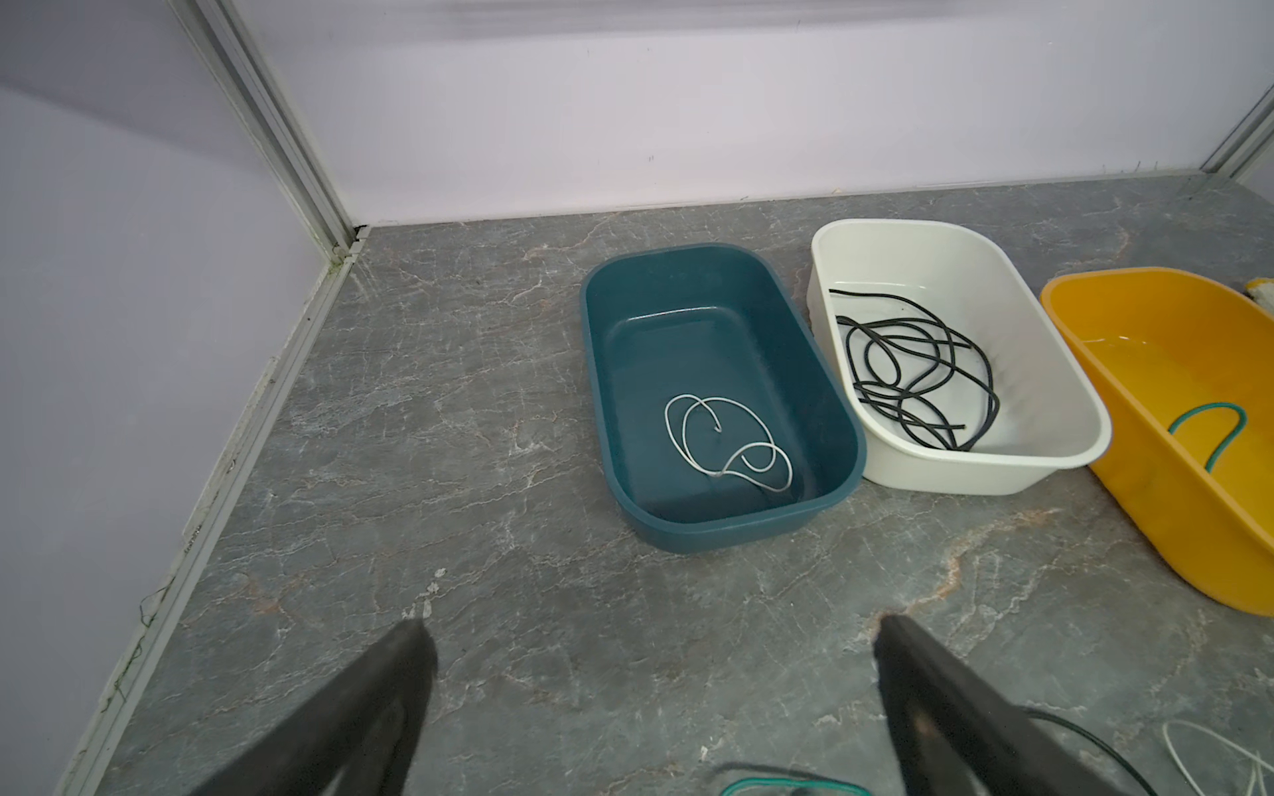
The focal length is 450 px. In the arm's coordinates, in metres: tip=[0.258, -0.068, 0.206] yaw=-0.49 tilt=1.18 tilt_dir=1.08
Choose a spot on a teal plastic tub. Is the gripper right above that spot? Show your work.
Teal plastic tub: at (692, 322)
Where the gripper would land: (643, 746)
Offset right in the image ≈ 0.049 m
Offset up in the image ≈ 0.305 m
Image right, in the arm's axes = (cos(yaw), sin(yaw)) = (cos(-0.49), sin(-0.49)) = (0.882, -0.471)
Image up, in the arm's axes = (-sin(yaw), cos(yaw)) = (0.471, 0.882)
Move = offset right × image right + offset up × image up = 0.049 × (0.882, -0.471) + 0.305 × (0.471, 0.882) = (0.187, 0.246) m
New position = tip + move = (0.258, -0.068) + (0.187, 0.246) = (0.445, 0.178) m
Distance to move = √(0.187² + 0.246²) = 0.309 m
Lined up (within 0.02 m)? 0.309 ≥ 0.02, so no
